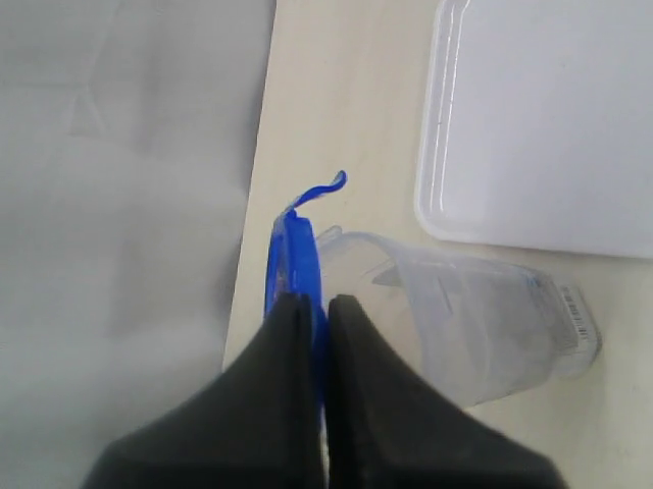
By how much does the camera's distance to the spot at pixel (115, 278) exceed its distance to the white tray at (551, 122), in millimeters? Reply in plain English. Answer: Approximately 182 millimeters.
How far off is the spot at pixel (567, 132) from whoever took this picture, in millimeters? Reply in plain English. Answer: I'd say 303 millimeters.
Guess how far the spot at pixel (48, 395) is from the lens. (in millimeters) Reply in plain English. Answer: About 461 millimeters from the camera.
Which is at a greater distance from the camera, the spot at pixel (389, 184) or the spot at pixel (129, 329)? Reply in plain English. Answer: My answer is the spot at pixel (129, 329).
What is the distance between the camera and the spot at pixel (277, 168), in millimeters? Reply in plain English. Answer: It's 531 millimeters away.
